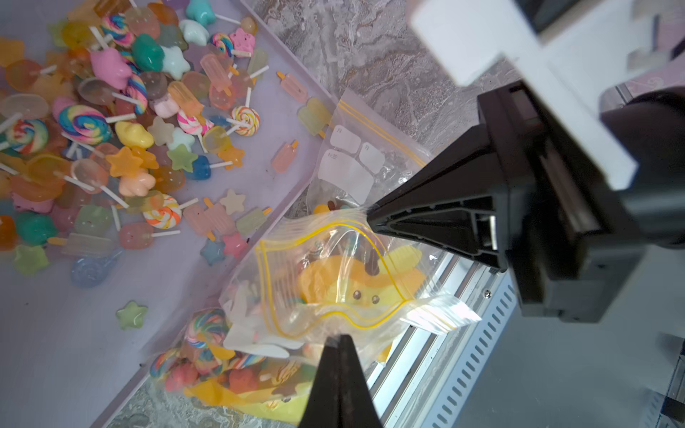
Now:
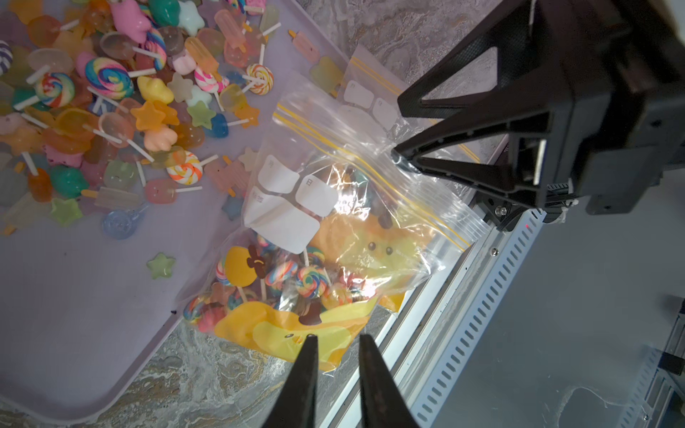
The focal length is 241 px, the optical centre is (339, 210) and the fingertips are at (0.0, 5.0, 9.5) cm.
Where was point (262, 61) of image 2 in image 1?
[248, 103]
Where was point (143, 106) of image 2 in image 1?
[120, 152]
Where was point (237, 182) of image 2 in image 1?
[217, 225]
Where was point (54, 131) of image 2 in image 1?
[23, 178]
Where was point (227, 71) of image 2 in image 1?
[211, 115]
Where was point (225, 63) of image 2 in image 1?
[210, 106]
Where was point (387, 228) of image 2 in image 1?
[373, 275]
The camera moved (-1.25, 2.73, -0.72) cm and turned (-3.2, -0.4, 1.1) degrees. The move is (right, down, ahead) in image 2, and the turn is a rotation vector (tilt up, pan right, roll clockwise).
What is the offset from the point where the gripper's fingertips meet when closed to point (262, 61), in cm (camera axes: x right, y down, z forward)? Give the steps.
Match in image 1: (248, 103)
Lens distortion: small, but non-square pixels can throw off triangulation
Depth by eye: about 22.7 cm
Right of the camera: about -7.3 cm
Down from the camera: about -13.1 cm
From the fingertips = (right, down, depth) - fingertips = (-7.3, -13.1, 22.7) - (0.0, 5.0, 9.5) = (-7.3, -18.1, 13.2) cm
Between the fingers? no
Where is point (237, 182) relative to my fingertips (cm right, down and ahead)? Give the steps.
Match in image 1: (217, 225)
Lens distortion: small, but non-square pixels can throw off triangulation
Depth by eye: about 22.6 cm
Right of the camera: about -9.7 cm
Down from the camera: about -2.5 cm
From the fingertips = (right, down, depth) - fingertips = (-9.7, -2.5, 22.6) - (0.0, 5.0, 9.5) = (-9.7, -7.5, 13.1) cm
Between the fingers? no
